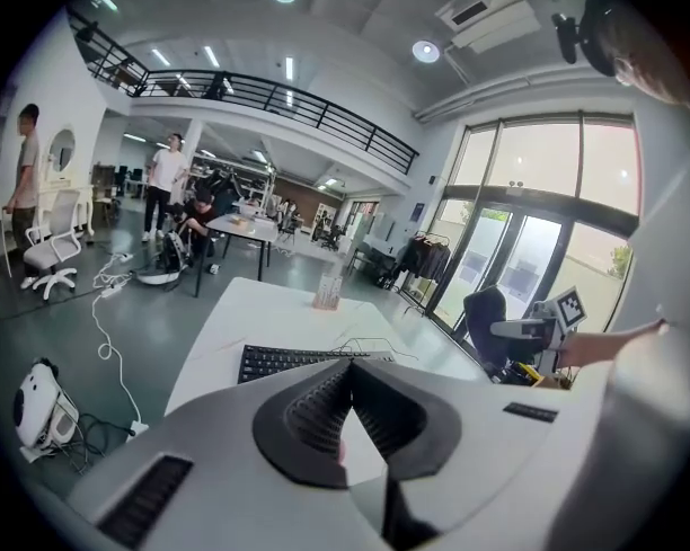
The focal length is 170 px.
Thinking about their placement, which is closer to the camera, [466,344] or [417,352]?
[417,352]

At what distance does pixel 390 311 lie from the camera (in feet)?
9.401

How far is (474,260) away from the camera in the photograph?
8.216 feet

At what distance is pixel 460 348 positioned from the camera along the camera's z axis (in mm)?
2341

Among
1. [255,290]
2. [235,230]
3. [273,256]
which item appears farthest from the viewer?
[273,256]

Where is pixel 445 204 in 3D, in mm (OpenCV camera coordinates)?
(2238, -1580, 3292)

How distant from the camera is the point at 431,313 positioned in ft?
10.115

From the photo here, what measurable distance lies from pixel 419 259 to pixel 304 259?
249.9cm

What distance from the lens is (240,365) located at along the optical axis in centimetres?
30.8

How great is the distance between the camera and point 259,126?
103.15 inches

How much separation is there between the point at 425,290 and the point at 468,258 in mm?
1139

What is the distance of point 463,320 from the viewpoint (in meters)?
2.425

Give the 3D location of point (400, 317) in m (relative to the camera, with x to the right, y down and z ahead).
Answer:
(0.950, 0.714, 2.779)

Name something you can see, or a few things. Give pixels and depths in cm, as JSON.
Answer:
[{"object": "keyboard", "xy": [288, 357], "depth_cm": 37.7}]

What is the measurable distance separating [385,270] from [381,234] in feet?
3.829

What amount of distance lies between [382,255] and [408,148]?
3063mm

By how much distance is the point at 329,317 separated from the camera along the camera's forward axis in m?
0.656

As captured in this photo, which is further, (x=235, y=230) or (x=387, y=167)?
(x=387, y=167)
